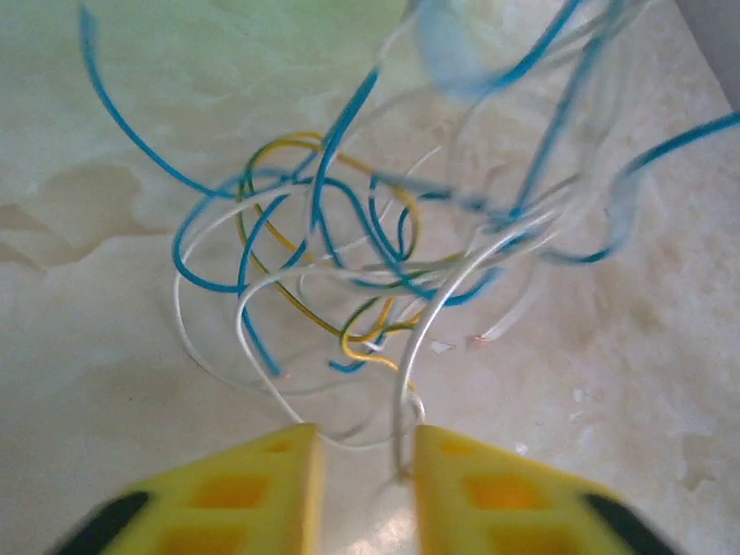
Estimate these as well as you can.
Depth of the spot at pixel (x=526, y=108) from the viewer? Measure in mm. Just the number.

260

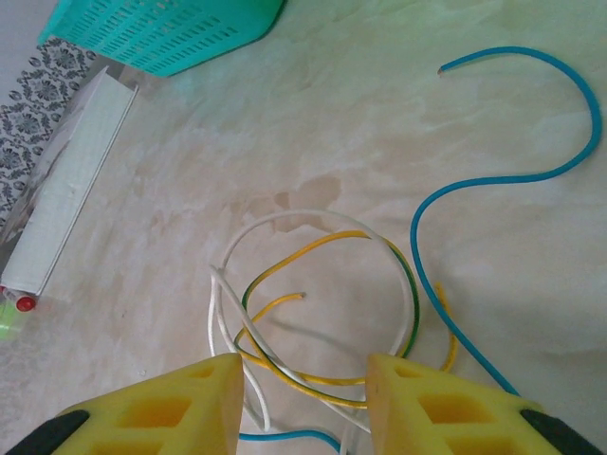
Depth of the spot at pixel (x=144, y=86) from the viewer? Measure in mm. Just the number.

443

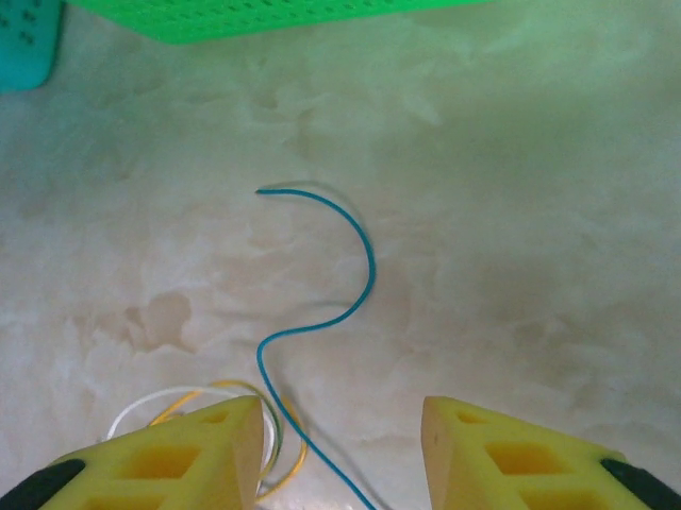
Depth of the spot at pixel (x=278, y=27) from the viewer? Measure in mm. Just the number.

169

